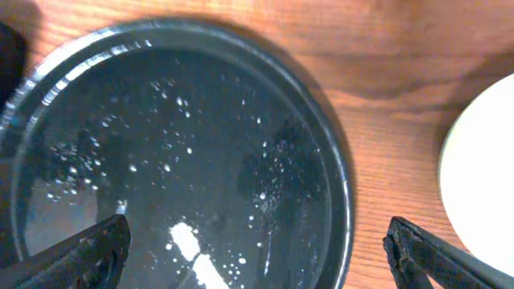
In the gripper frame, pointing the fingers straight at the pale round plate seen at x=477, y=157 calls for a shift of 193 millimetres right and 33 millimetres down.
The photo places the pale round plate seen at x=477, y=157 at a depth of 225 millimetres.
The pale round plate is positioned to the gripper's right.
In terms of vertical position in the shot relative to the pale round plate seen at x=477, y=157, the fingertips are further down.
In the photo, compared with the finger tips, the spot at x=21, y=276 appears lower.
